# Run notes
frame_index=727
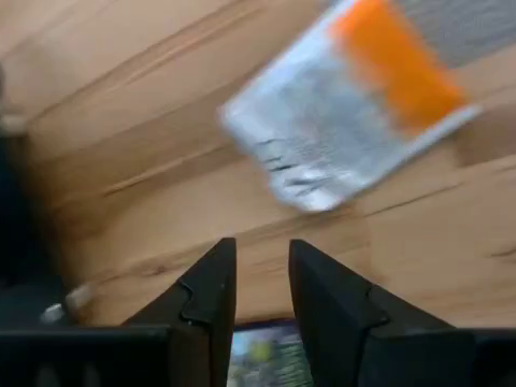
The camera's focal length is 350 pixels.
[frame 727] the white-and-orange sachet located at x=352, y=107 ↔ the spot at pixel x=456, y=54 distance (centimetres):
4.1
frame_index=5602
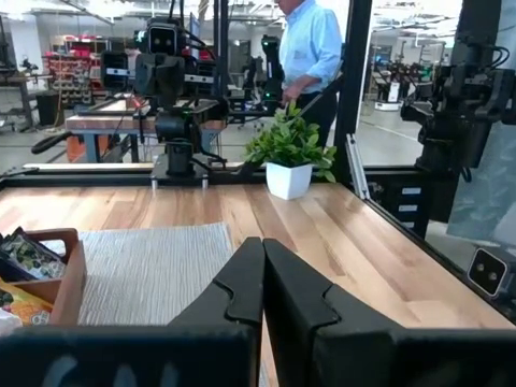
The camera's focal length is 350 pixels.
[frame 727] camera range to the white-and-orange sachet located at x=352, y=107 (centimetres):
14.3
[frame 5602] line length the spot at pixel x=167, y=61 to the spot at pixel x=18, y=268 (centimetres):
36.2
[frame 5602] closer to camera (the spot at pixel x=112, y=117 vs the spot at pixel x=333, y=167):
spot at pixel x=333, y=167
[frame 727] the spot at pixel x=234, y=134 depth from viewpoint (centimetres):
15.8
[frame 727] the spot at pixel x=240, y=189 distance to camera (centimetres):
16.3
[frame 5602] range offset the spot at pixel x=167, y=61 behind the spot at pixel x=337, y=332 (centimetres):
47.8
